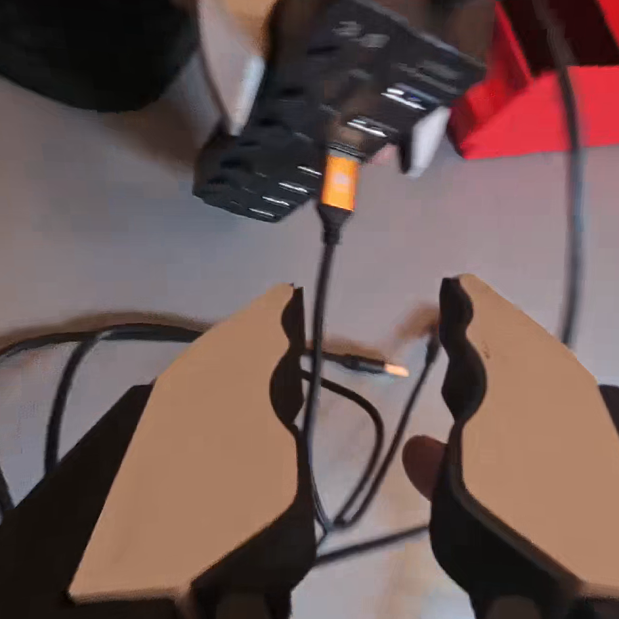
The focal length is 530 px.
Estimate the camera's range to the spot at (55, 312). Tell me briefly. 28 cm, roughly.
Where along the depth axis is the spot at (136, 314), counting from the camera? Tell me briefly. The depth is 29 cm.
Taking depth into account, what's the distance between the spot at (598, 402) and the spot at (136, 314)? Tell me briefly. It's about 25 cm.
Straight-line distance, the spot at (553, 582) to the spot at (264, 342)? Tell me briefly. Approximately 7 cm.
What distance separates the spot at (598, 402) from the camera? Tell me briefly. Depth: 8 cm.
